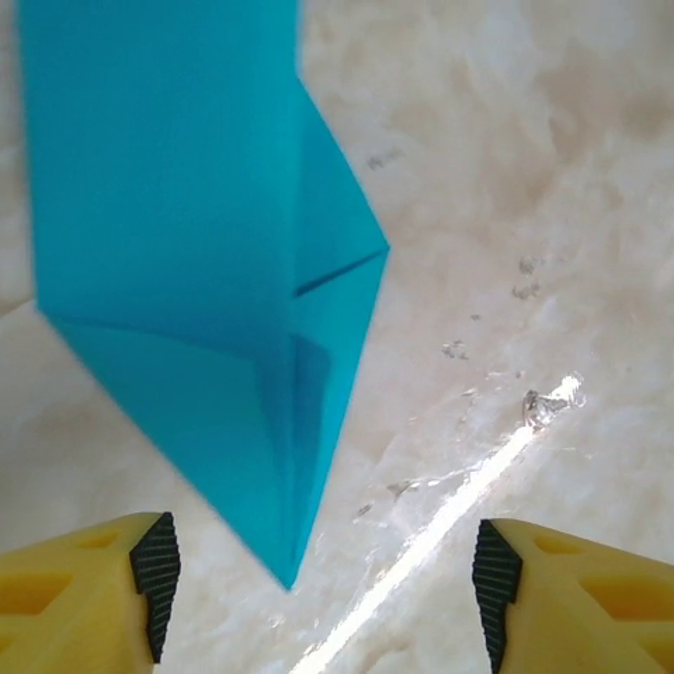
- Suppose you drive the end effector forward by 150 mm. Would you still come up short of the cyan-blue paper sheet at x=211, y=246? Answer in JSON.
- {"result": false}
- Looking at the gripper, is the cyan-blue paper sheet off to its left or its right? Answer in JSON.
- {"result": "left"}
